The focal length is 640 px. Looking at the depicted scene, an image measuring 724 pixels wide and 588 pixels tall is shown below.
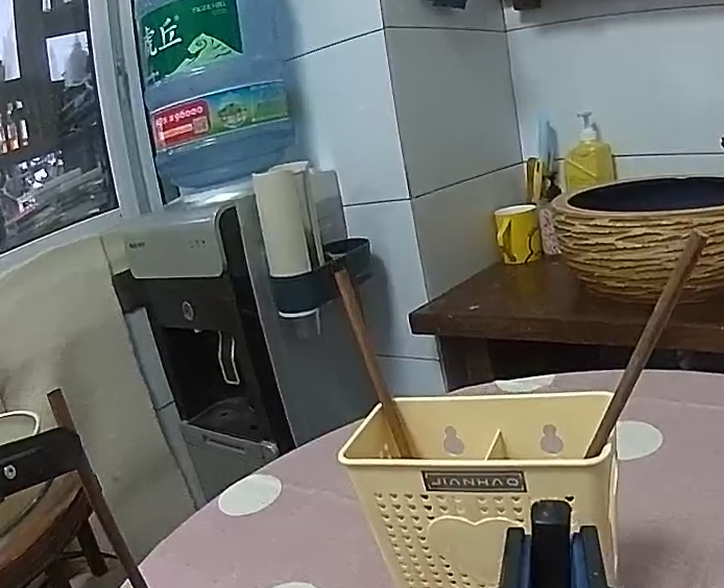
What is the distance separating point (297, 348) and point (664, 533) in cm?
79.6

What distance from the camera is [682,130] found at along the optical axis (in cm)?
111.8

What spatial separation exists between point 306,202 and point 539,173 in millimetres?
537

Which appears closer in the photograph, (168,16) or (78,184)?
(168,16)

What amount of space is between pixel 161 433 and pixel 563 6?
47.33 inches

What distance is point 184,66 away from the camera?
3.343ft

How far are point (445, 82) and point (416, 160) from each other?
0.178 metres

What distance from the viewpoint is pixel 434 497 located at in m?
0.317

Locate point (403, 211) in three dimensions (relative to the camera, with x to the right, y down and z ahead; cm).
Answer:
(6.9, -14.4, 111.9)

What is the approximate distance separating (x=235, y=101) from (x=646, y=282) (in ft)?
2.373

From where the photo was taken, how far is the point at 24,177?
117.4 centimetres

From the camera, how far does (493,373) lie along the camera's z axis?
1.053 m

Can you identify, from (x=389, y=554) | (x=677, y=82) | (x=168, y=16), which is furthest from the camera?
(x=677, y=82)

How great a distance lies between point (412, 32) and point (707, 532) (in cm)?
95.4

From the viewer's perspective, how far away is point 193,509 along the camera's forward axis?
1.327 meters

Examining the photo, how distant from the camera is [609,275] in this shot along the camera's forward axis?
34.81 inches

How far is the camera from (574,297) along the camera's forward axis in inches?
38.30

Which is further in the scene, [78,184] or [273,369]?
[78,184]

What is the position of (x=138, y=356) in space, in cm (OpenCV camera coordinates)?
(-46.4, 11.0, 125.9)

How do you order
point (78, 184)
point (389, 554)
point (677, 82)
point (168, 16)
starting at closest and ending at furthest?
point (389, 554), point (168, 16), point (677, 82), point (78, 184)

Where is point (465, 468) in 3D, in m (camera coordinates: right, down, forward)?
(0.049, 0.085, 0.302)

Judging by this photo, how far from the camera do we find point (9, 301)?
1058mm

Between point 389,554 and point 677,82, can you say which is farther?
point 677,82
